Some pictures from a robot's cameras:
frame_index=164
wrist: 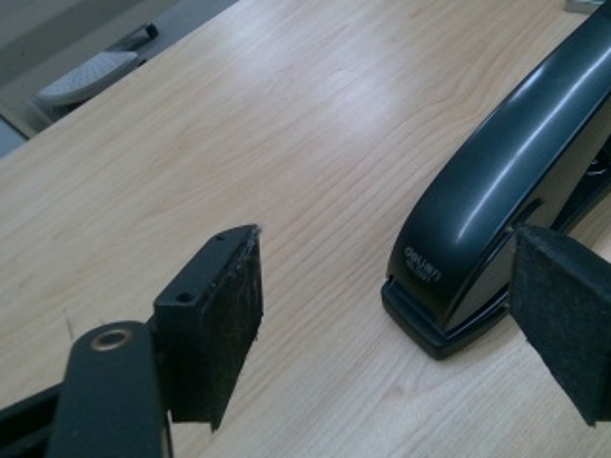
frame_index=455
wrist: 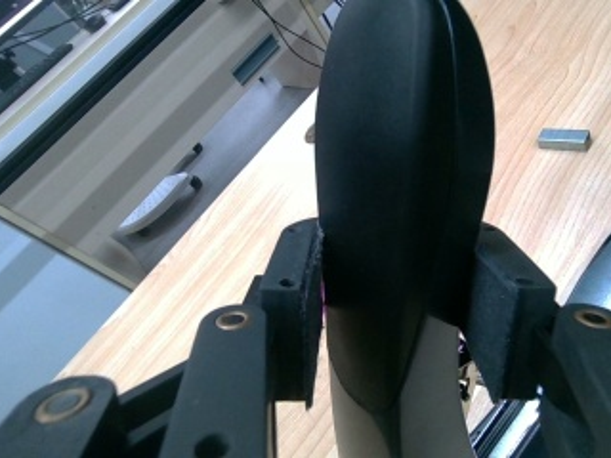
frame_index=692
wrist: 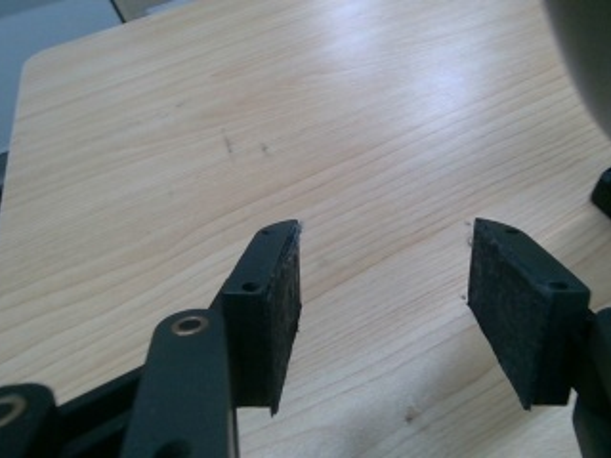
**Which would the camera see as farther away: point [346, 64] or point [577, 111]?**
point [346, 64]

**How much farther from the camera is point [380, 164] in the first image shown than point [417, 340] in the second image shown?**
20.0 centimetres

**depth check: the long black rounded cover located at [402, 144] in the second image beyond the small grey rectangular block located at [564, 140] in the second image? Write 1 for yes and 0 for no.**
0

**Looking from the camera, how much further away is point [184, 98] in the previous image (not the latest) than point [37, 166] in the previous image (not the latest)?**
approximately 19.1 centimetres

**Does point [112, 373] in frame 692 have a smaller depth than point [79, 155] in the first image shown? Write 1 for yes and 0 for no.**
1

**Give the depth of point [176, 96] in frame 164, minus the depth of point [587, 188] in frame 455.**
15.0 centimetres

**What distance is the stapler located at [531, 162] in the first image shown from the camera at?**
approximately 15.4 centimetres

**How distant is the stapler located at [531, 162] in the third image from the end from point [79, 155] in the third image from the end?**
approximately 40.2 centimetres

